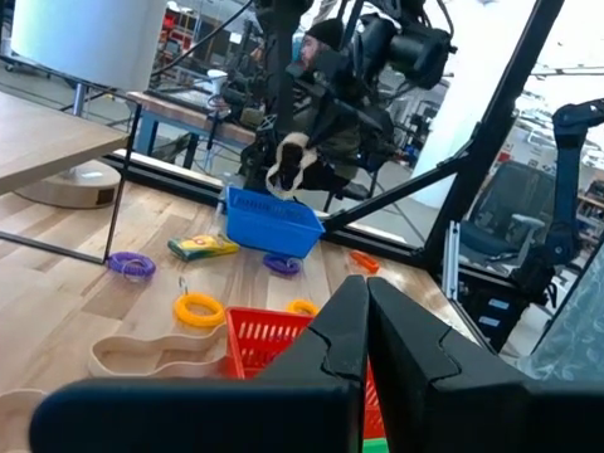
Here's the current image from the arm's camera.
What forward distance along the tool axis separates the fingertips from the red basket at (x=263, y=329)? Estimated 21.2 cm.
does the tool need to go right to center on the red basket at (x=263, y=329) No.
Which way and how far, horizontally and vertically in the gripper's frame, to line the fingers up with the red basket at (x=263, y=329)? Shift 6.6 cm to the left and 15.1 cm down.
